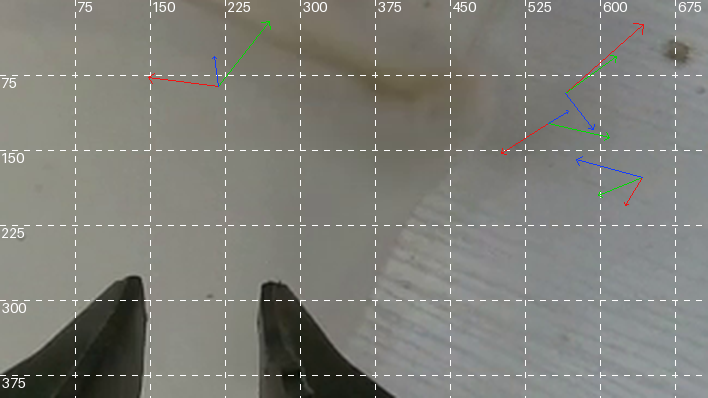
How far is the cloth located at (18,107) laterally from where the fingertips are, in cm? 6.5 cm to the left.
